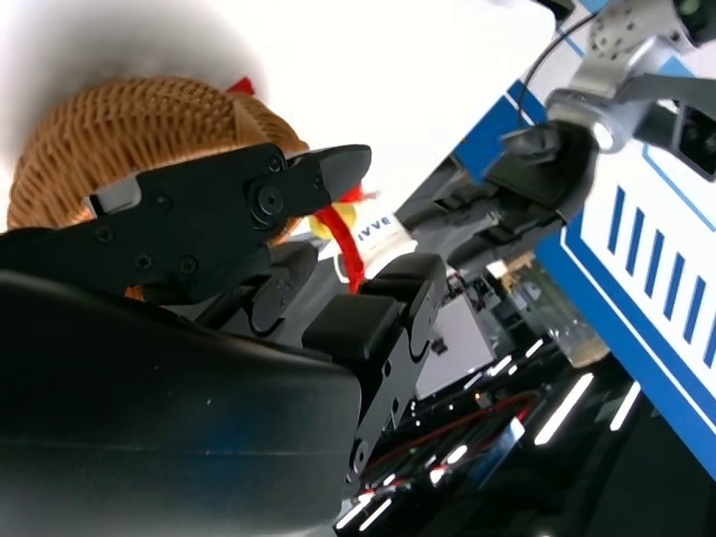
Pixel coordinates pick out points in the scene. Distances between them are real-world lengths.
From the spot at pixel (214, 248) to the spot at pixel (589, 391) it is 5062 mm.
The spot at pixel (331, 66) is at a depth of 343 mm.
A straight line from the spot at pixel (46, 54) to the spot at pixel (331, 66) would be 192 mm long.
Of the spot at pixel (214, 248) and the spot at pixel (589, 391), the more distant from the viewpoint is the spot at pixel (589, 391).
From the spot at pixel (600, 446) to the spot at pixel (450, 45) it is 3995 mm.
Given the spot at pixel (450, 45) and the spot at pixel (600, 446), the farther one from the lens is the spot at pixel (600, 446).
